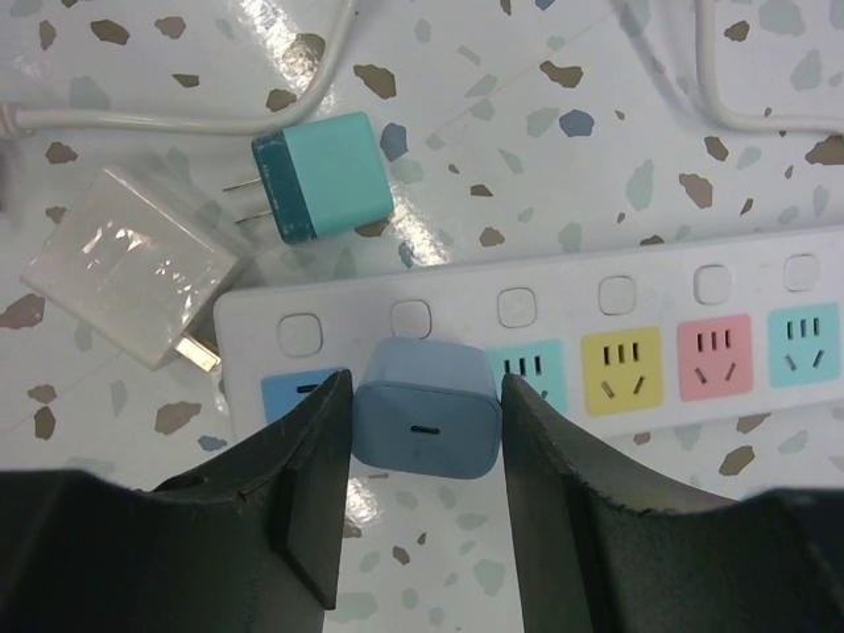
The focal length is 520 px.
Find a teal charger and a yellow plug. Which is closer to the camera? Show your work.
Teal charger: pixel (321, 170), depth: about 19.1 cm
Yellow plug: pixel (623, 361), depth: about 21.2 cm
Depths: 19.1 < 21.2
Closer: teal charger
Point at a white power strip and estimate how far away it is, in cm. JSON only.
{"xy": [599, 330], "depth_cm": 20.9}
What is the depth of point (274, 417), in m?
0.195
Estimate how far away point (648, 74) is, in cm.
23.0
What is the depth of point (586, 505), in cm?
6.6
